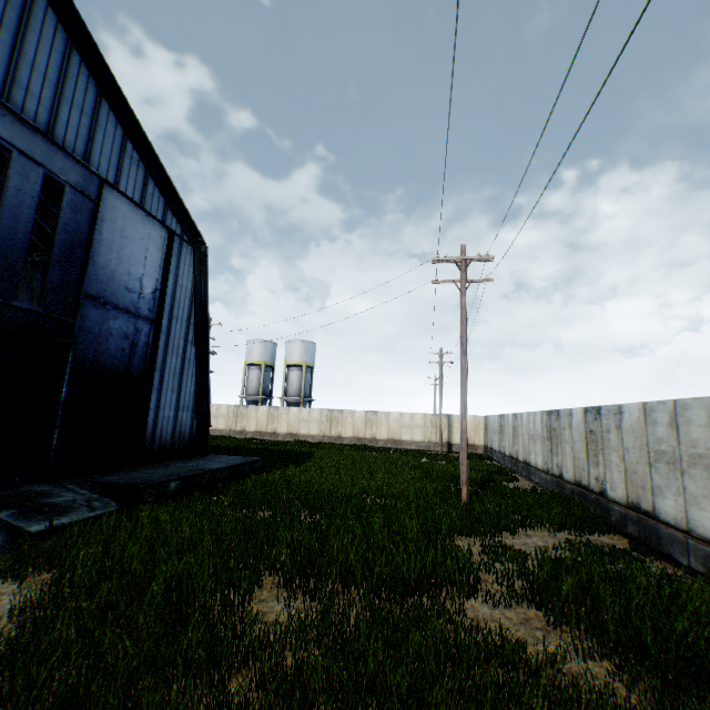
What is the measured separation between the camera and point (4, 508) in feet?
27.7

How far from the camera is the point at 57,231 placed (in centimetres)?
1138

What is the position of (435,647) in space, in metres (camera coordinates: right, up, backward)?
(1.02, -3.72, -4.52)

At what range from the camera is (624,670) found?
4.48 m

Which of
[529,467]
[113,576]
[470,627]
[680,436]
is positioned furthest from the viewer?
[529,467]

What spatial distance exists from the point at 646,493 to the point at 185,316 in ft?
62.3

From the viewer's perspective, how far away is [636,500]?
9656 millimetres

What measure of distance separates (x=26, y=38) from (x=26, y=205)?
503cm

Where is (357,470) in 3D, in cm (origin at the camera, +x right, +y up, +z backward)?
(14, -594, -1819)

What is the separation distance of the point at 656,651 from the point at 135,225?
18734 mm

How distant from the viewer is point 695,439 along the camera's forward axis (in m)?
7.59

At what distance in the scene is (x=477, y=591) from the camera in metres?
6.14

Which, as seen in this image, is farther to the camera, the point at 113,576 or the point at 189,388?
the point at 189,388

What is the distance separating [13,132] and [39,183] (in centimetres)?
133

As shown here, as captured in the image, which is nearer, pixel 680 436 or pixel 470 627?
pixel 470 627

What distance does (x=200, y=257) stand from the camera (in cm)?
1873

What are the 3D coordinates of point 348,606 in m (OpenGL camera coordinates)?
(-0.09, -3.72, -5.25)

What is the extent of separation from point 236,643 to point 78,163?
14.9 m

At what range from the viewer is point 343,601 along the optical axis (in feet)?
17.9

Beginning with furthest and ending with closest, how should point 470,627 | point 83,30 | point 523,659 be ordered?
1. point 83,30
2. point 470,627
3. point 523,659

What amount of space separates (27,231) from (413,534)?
13.7 metres

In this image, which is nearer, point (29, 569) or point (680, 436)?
point (29, 569)

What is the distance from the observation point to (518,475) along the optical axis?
21875 mm
